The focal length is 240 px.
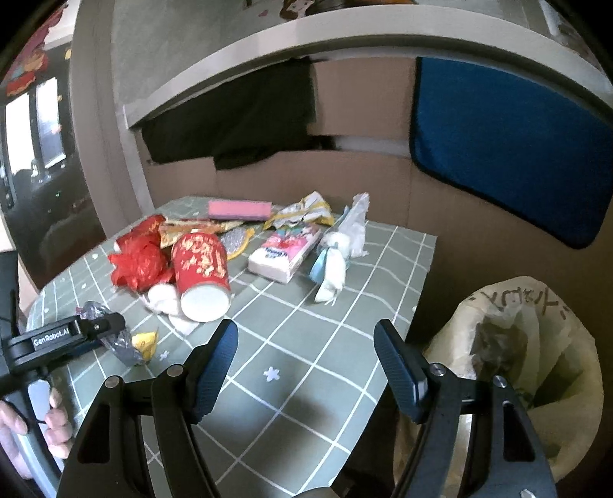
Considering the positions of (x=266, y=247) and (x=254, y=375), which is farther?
(x=266, y=247)

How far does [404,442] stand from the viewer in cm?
14.3

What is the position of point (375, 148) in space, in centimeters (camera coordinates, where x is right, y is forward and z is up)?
(10.6, 31.7, 16.9)

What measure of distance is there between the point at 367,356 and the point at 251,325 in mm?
111

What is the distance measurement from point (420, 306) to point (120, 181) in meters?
1.032

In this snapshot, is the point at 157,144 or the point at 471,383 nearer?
the point at 471,383

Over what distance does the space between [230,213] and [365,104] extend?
26.8 centimetres

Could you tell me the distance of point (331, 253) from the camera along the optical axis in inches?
9.33

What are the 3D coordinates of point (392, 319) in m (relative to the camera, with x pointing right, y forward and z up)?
(0.088, 0.220, -0.060)

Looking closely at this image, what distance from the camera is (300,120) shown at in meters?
0.332

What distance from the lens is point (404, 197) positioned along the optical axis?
32.8 centimetres

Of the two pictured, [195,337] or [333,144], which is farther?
[333,144]

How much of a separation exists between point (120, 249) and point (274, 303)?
266 millimetres

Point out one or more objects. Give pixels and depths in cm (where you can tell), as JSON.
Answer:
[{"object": "blue cushion", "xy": [510, 153]}, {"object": "tissue pack", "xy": [283, 253], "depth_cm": 27.5}, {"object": "cup", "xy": [200, 268], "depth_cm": 20.0}, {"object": "white plastic bag", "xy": [517, 344]}, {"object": "pink sponge", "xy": [239, 210], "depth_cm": 36.5}]

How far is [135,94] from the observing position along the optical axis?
55.4 cm

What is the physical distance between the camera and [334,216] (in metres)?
0.397

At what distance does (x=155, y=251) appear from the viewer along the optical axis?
0.249 m

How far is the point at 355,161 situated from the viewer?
0.340 metres
